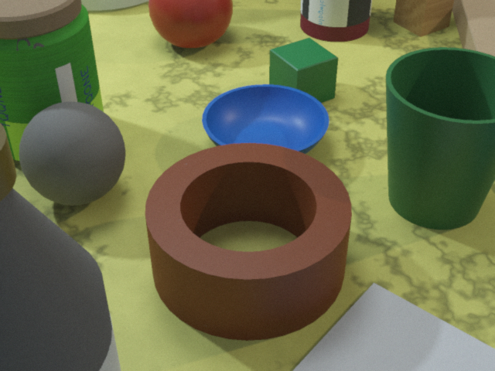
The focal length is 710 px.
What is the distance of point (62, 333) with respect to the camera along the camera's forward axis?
203 millimetres

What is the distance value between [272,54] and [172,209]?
0.675 feet

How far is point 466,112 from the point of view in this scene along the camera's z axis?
45.8cm

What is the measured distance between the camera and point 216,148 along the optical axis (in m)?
0.433

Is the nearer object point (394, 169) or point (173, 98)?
point (394, 169)

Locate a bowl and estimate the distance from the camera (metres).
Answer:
[266, 117], 0.534 metres

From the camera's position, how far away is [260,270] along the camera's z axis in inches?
13.92

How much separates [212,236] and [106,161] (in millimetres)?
80

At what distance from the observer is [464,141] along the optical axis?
39.0 cm

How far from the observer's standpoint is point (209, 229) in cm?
44.6

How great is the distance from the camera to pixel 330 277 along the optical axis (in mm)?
378

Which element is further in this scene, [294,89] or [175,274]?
[294,89]

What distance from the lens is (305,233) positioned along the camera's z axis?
37.4 centimetres

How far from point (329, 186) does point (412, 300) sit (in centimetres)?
8.0

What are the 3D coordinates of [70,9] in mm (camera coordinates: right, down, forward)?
(-112, -112, 448)

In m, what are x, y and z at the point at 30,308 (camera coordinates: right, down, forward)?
(-0.060, 0.034, 0.196)

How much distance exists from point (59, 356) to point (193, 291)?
16.6cm

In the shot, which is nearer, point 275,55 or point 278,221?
point 278,221

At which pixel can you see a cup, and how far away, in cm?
(437,148), 39.8 cm
